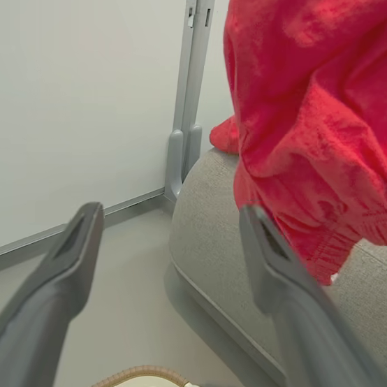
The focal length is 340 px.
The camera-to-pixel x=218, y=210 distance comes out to 49 centimetres.
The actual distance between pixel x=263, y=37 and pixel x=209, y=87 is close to 71 centimetres.
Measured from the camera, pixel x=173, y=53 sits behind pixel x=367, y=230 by 54 centimetres.
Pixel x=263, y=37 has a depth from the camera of 15 centimetres.
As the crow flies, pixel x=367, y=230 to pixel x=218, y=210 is 33 centimetres.
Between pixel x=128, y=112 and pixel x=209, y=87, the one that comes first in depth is pixel x=128, y=112.
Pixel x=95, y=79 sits 60 centimetres from the camera.
